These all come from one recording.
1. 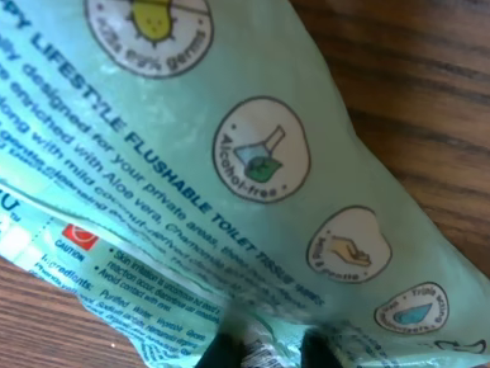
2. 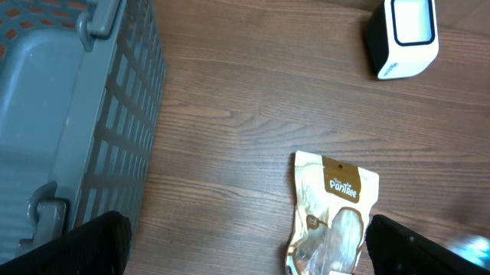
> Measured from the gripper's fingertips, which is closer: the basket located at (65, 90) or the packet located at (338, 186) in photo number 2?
the packet
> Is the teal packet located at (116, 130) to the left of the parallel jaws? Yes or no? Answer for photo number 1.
yes
